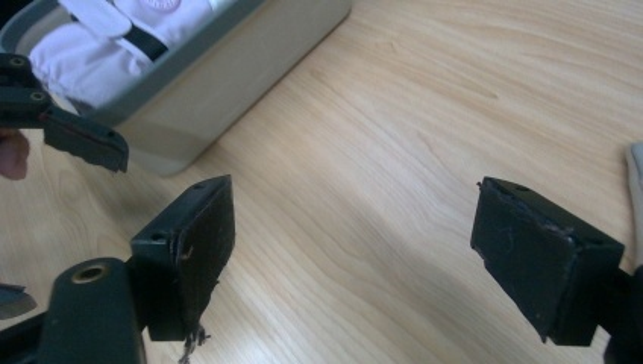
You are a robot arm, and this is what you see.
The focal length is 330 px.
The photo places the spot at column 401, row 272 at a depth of 8 in.
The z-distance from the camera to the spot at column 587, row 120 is 8 in.
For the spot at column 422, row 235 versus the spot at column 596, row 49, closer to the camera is the spot at column 422, row 235.
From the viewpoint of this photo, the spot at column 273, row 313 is 8 in away.
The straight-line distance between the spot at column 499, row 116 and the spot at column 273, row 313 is 8 in.
